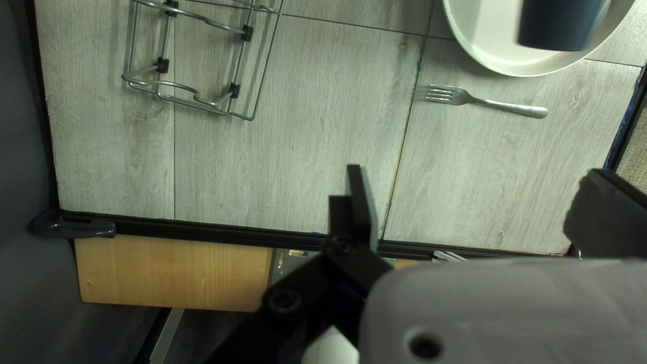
Relative to the camera, point column 186, row 299 sits at a depth of 579 mm.
The direct distance between the plate near column 482, row 40 and point column 36, row 262 works out to 647 mm.
From the viewpoint of this photo, the plate near column 482, row 40 is 455 mm away.
From where the picture was taken, point column 601, row 122 is about 510 mm away.
Seen from the camera, point column 587, row 133 lies at a depth of 515 mm.
The camera is separated from point column 36, row 262 by 481 mm.
From the viewpoint of this photo, point column 174, row 61 is 451 mm away.
